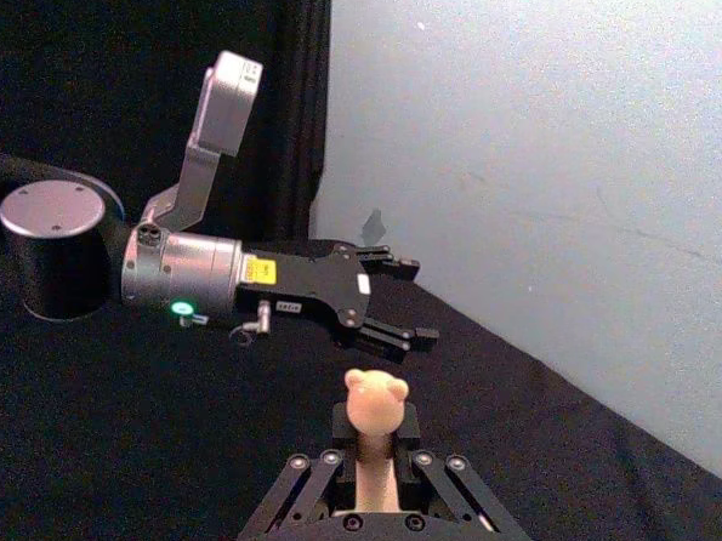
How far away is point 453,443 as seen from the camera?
418 mm

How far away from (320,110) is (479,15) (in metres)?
0.40

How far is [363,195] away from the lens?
0.86m

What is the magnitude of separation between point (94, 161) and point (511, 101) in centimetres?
68.9

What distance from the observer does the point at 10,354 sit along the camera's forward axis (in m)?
0.44

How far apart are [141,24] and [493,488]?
2.778 feet

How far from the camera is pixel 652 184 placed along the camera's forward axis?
45.0 centimetres

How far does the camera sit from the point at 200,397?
427 mm

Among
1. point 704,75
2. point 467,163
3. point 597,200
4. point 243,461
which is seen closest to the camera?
point 243,461

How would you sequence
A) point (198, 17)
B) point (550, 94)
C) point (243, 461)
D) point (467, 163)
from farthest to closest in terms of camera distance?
point (198, 17) > point (467, 163) > point (550, 94) > point (243, 461)

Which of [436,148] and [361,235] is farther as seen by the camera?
[361,235]

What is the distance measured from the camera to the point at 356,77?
841mm

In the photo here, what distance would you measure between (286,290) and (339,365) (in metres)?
0.19

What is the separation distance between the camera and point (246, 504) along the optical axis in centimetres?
32.9

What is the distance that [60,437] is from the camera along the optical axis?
0.36 metres

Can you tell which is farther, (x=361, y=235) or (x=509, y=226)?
(x=361, y=235)

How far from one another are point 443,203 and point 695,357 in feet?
1.18

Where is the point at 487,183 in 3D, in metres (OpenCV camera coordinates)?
(0.163, -0.112, 0.618)

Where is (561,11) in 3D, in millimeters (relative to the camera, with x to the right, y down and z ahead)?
(214, -277, 507)

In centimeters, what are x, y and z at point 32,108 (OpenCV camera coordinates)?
(-52.8, -26.1, 74.7)

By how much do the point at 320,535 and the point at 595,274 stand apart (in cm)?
48.8

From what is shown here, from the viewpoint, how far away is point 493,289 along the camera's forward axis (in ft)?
2.05

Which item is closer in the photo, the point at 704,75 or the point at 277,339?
the point at 704,75
